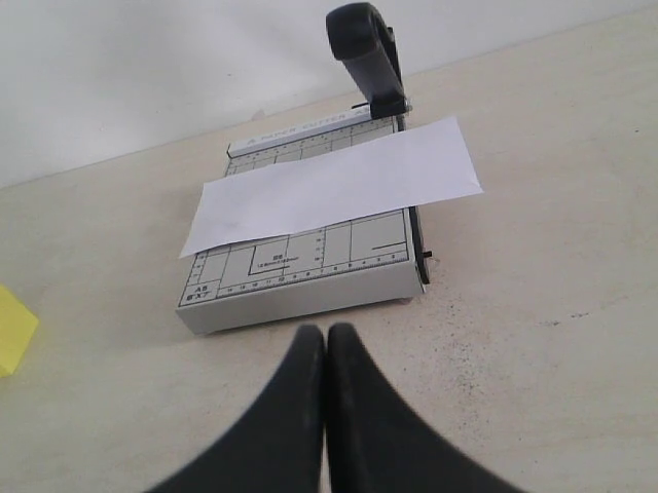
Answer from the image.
i need the depth for the surface at (x=654, y=125)
Report lengths in centimeters. Return JSON.
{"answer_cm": 40.7}
distance from camera to the surface at (x=297, y=382) (centimeters)? Return JSON.
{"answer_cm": 8.9}
Of the surface at (x=307, y=397) and the surface at (x=379, y=185), which is a longer way from the camera? Return JSON.
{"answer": "surface at (x=379, y=185)"}
The surface at (x=126, y=85) is how far from the camera (centimeters)? Return JSON.
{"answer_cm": 67.8}
Camera distance of the surface at (x=484, y=459) (centimeters)? Return JSON.
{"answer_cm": 25.8}
